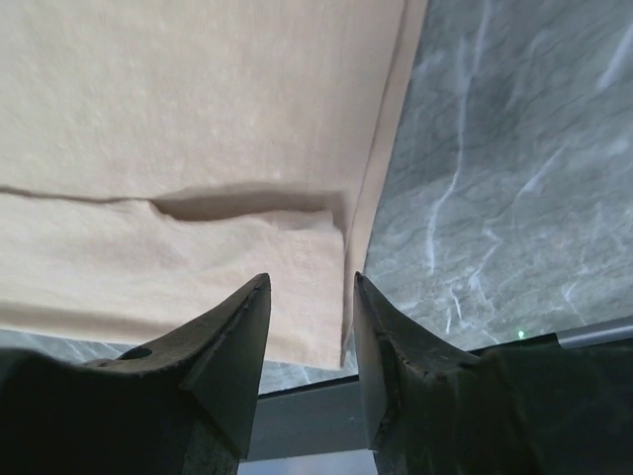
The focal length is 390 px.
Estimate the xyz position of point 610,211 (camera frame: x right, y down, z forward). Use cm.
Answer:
(11.9, -1.0, 16.0)

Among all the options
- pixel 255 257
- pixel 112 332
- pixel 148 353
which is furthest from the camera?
pixel 112 332

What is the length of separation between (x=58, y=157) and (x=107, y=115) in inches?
1.52

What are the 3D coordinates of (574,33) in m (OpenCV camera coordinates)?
(0.077, -0.062, 0.118)

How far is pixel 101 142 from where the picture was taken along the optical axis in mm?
165

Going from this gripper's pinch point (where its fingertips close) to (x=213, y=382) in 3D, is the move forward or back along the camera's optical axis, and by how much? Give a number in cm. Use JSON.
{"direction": "back", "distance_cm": 7.3}

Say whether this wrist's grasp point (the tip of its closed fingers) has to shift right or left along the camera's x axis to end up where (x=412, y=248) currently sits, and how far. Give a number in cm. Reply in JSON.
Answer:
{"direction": "right", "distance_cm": 4.8}

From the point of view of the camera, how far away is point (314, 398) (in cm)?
30.7

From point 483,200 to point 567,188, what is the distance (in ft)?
0.106

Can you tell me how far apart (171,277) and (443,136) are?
16.4 centimetres

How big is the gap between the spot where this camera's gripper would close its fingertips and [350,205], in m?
0.043

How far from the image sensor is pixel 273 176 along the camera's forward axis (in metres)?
0.166

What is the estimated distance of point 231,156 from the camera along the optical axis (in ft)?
0.530

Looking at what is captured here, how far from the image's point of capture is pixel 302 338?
0.789ft

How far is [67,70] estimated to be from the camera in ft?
0.472

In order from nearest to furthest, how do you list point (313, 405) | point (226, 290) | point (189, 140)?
point (189, 140)
point (226, 290)
point (313, 405)

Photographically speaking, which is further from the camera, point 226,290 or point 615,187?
point 226,290

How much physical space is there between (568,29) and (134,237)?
0.204m

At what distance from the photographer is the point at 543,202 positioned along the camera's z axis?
16.1cm

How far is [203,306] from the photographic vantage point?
0.783 ft

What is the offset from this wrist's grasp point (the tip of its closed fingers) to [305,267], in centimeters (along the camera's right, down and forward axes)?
(-0.5, -0.2, 5.1)

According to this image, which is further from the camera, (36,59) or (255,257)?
(255,257)

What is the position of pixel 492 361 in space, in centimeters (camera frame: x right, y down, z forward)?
(1.4, 1.1, 3.3)

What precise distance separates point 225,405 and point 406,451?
4.1 cm

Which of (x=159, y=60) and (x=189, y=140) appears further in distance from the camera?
(x=189, y=140)

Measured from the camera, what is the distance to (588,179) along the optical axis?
151mm
